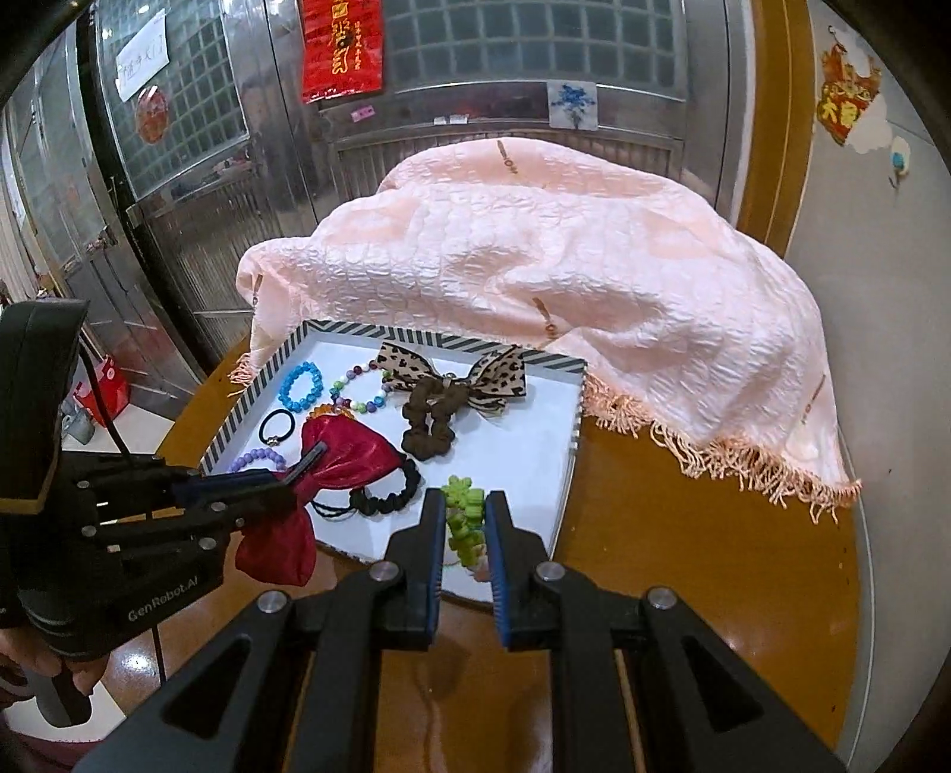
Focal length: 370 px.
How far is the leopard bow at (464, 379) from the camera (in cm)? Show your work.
Actual size ≈ 13.4 cm
Edges: (387, 377), (525, 381)
Size in the image = √((525 - 387)² + (381 - 377)²) = 138 px
Depth = focal length × actual size / size in the image = 370 × 13.4 / 138 = 35.9 cm
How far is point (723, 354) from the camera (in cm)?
24.4
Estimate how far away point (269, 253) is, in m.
0.412
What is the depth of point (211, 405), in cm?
40.3
